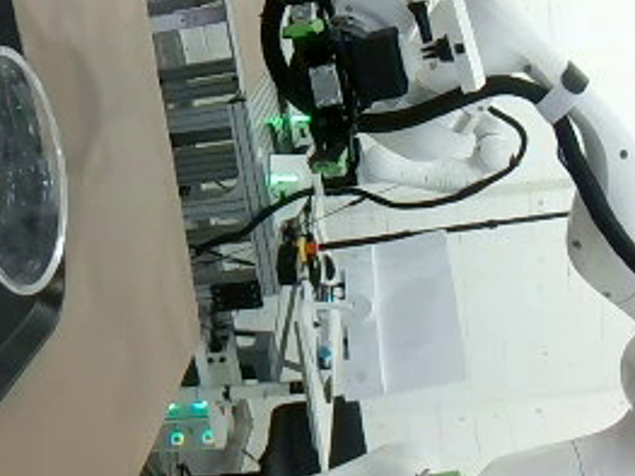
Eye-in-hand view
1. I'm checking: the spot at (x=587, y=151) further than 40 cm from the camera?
yes
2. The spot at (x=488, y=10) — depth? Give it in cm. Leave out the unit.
77.8
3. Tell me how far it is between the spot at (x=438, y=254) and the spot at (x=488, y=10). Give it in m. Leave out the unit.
2.089
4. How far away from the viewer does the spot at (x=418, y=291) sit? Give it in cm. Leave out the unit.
274.3
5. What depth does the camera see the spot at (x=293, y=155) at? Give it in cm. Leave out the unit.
261.2
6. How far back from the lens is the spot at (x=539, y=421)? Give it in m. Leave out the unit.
4.356
